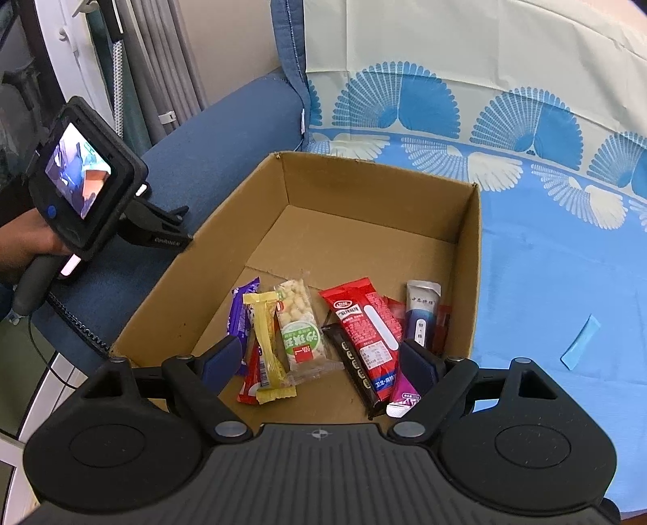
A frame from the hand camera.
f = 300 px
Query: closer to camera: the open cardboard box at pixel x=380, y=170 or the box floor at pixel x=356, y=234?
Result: open cardboard box
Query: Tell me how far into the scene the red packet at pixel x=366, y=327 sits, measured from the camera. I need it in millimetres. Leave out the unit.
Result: 297
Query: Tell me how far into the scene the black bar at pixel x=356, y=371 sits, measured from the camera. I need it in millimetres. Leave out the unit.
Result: 280
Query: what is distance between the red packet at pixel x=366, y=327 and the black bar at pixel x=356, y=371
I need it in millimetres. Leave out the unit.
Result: 45
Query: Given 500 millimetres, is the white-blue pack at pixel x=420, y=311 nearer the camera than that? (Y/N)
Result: Y
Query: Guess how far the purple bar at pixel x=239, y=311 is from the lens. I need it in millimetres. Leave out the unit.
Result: 315
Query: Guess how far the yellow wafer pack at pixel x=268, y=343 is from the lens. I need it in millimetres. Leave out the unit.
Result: 293
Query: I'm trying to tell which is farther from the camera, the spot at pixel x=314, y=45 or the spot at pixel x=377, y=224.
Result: spot at pixel x=314, y=45
